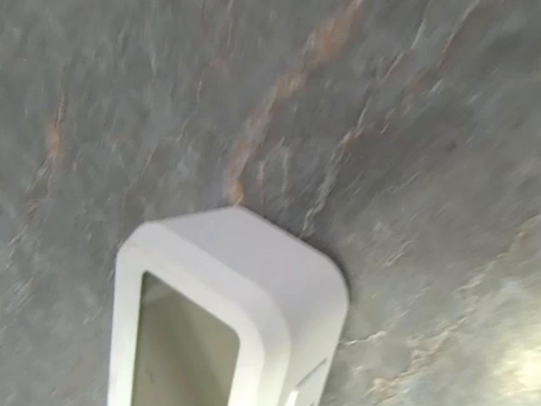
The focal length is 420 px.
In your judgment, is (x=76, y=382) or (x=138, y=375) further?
(x=76, y=382)

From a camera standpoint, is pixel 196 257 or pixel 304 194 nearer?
pixel 196 257

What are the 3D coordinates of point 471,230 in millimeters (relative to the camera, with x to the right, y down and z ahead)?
(70, 8, 138)

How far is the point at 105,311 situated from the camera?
27.3 centimetres

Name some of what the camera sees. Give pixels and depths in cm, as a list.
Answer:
- alarm (221,362): 15.4 cm
- grey marbled tabletop (516,138): 12.4 cm

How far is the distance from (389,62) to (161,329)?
0.392ft

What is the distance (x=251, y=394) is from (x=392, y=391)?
6.2cm

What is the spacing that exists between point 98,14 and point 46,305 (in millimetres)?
167

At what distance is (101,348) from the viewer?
0.284m

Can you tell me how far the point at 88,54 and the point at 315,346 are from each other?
0.536 ft

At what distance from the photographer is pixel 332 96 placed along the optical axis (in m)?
0.163

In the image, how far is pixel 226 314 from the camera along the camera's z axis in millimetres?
148

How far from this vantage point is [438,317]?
0.151m

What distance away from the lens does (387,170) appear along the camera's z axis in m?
0.154

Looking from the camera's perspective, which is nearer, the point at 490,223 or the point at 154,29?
the point at 490,223

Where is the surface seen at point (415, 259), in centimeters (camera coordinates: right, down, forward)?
(5.4, 2.0, 15.3)

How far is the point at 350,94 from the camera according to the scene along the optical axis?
0.158 m

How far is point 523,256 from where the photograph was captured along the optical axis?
128 mm
